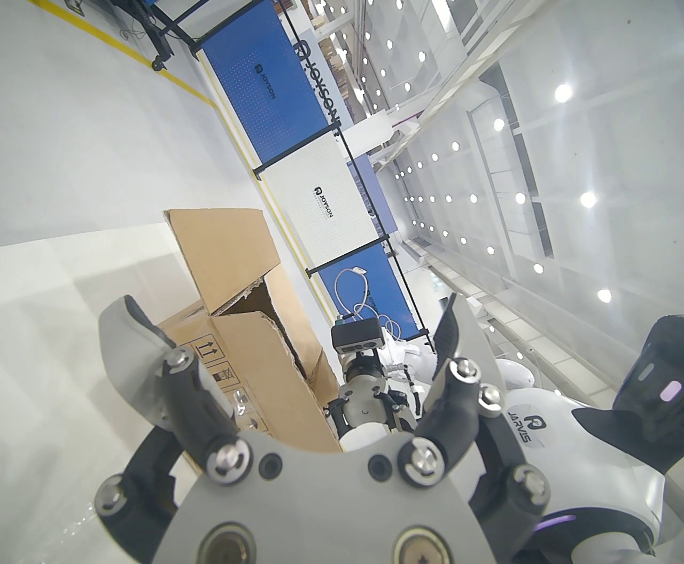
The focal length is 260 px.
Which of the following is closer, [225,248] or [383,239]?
[225,248]

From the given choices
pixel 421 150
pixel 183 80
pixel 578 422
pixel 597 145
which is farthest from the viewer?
pixel 421 150

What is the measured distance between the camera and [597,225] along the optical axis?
13.300 feet

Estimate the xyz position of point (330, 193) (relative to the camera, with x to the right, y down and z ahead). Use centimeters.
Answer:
(4.0, -110.3, 300.6)

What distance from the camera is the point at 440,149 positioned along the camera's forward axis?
7.14m

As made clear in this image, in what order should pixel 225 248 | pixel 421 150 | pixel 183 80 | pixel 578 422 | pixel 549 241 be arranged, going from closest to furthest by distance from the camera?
pixel 225 248, pixel 578 422, pixel 183 80, pixel 549 241, pixel 421 150

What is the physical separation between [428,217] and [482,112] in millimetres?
3217

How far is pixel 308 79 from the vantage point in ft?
8.66

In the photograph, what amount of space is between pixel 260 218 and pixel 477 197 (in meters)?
7.68

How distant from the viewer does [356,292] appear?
341.6 centimetres

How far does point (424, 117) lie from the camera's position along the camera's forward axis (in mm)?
6353

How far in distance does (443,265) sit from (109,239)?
27.799 feet

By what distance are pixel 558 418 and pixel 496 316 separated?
733.6 cm

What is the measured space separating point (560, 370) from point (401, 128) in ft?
22.33

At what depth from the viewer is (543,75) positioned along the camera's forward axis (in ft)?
12.72

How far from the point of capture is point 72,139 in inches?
39.70

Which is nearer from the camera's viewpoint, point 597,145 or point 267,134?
point 267,134

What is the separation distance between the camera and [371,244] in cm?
315.2

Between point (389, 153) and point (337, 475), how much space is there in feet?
28.56

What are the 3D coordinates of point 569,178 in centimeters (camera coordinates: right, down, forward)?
(426.9, -190.7, 422.6)

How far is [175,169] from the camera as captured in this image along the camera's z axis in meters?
1.64

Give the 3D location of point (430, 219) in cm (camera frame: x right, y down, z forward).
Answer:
(334.0, -216.6, 820.9)

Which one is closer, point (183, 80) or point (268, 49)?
point (183, 80)
